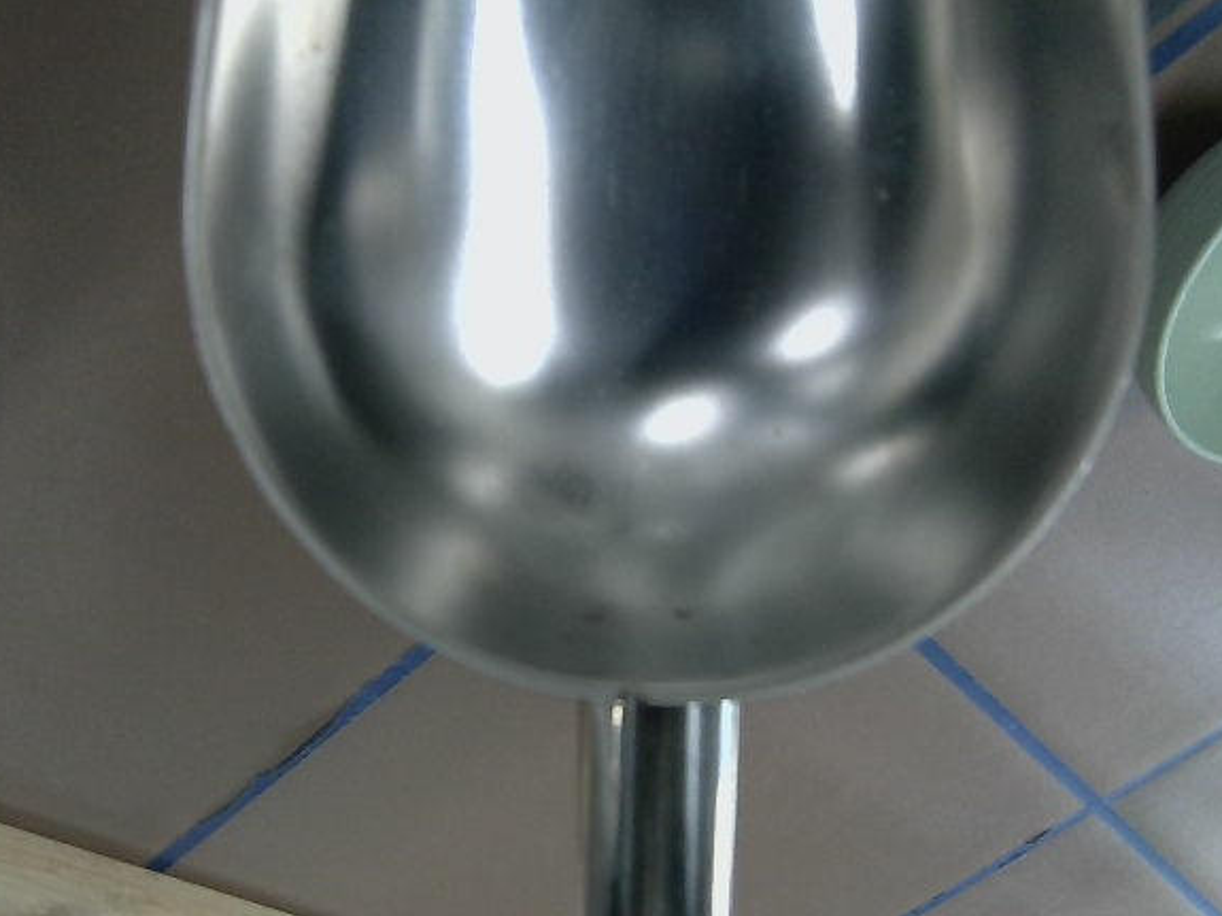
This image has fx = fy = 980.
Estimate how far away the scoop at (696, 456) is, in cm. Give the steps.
Physical size ≈ 10.2 cm
Endpoints: (247, 456), (1089, 456)
Size in pixels = 1089 - 247 = 842 px
Distance from the camera = focal length · physical size / size in pixels = 980 · 10.2 / 842 = 11.9 cm
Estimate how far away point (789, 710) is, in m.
0.484
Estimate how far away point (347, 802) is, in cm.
46.8
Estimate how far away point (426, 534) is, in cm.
11.2
